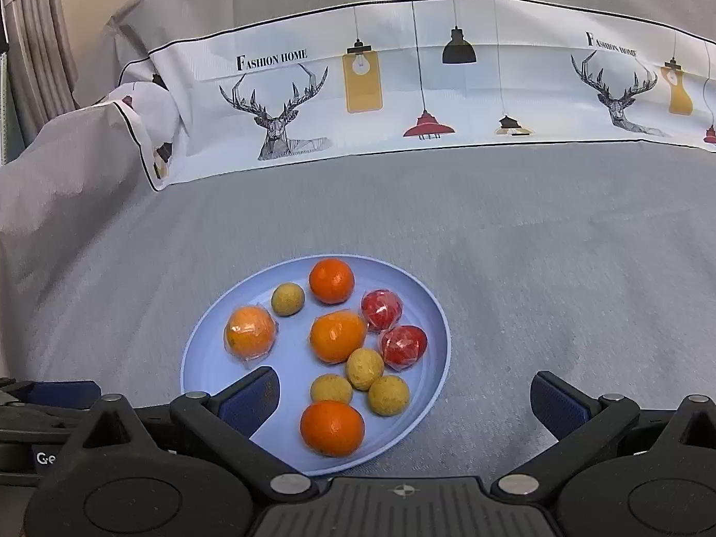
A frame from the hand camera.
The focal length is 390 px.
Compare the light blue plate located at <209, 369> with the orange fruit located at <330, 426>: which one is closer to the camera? orange fruit
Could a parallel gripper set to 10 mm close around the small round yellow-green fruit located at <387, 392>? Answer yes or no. no
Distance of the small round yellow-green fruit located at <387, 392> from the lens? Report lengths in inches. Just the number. 9.2
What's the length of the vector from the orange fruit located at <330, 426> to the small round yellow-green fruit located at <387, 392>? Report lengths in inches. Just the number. 1.8
